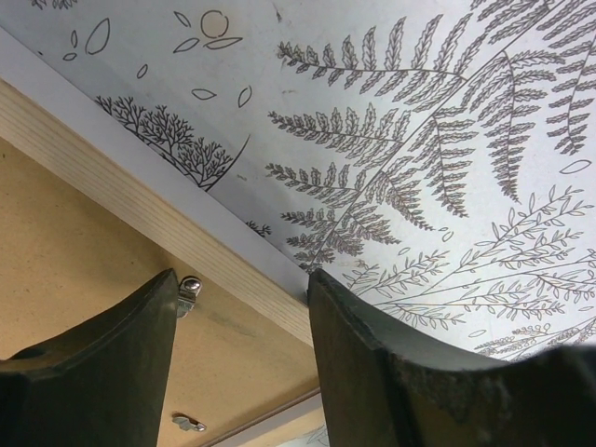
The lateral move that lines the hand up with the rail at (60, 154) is 5.1 centimetres left.
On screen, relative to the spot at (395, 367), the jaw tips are higher.
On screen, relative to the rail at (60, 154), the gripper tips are lower.
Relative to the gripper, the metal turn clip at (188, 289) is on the left.
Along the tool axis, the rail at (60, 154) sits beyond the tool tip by 0.7 centimetres.
